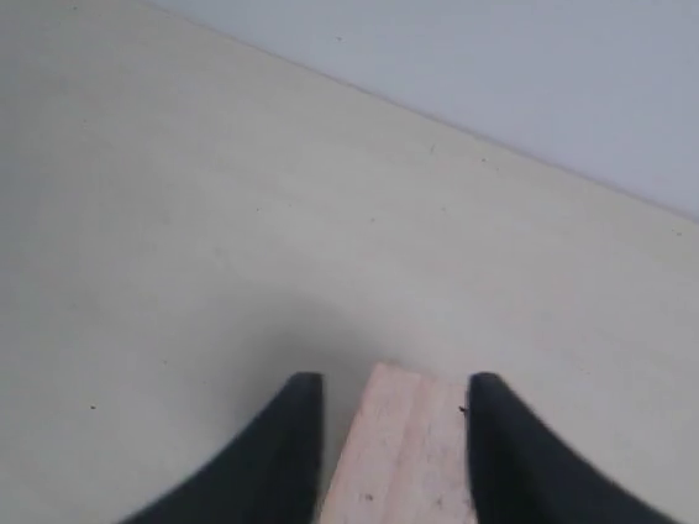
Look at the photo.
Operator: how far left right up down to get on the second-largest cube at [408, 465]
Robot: 6 mm to the right, then 68 mm down
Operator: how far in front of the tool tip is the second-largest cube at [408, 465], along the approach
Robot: 66 mm
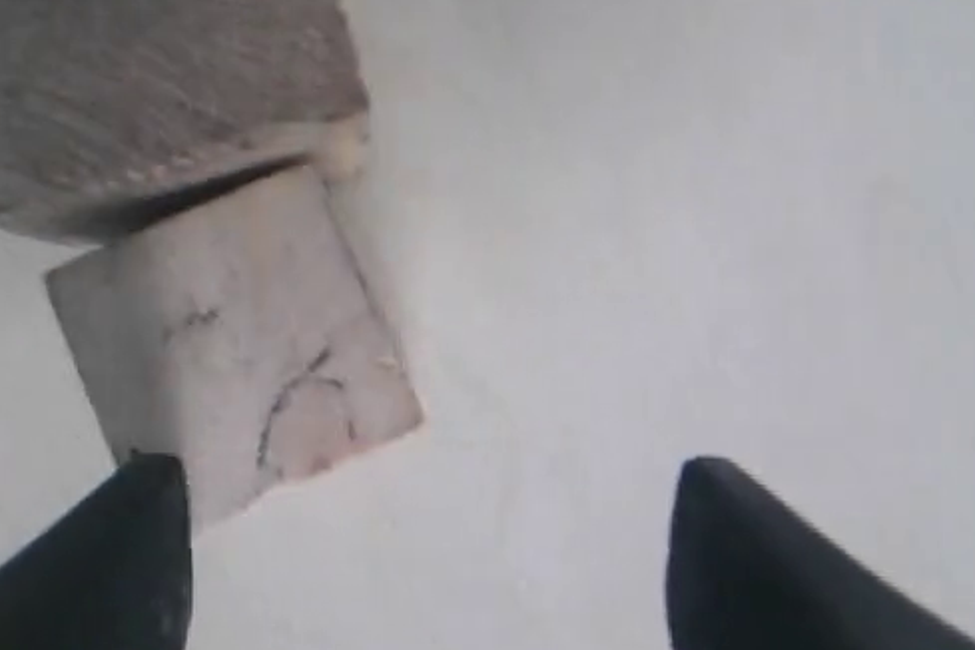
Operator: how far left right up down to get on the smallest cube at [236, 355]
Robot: 24 mm to the left, then 15 mm up
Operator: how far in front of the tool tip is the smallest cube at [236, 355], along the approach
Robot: 13 mm
